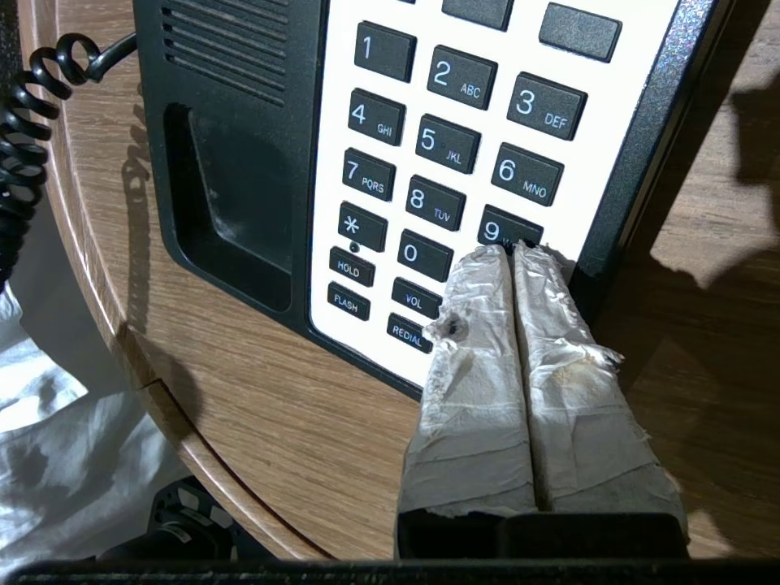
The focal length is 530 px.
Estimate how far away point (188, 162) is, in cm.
16.0
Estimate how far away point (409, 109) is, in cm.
11.9
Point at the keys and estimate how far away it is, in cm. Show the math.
Location: (445, 154)
Edge pixels: (419, 134), (476, 154)
Size in the image = √((476 - 419)² + (154 - 134)²) = 60 px
Real size ≈ 1.4 cm
Distance = focal length · real size / size in the image = 530 · 1.4 / 60 = 12.4 cm
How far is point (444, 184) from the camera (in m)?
0.123
